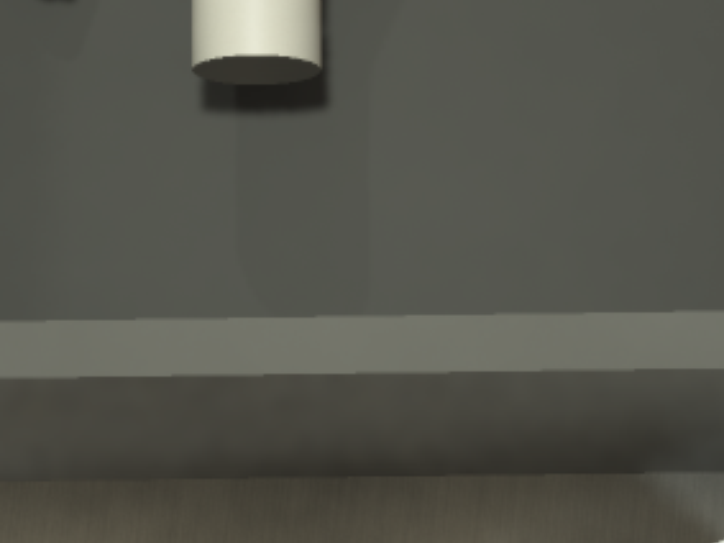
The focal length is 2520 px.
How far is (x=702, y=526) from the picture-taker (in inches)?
23.60

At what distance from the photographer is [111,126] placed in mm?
615

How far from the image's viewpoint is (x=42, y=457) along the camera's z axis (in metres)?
0.536

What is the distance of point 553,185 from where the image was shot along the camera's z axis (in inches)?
24.01
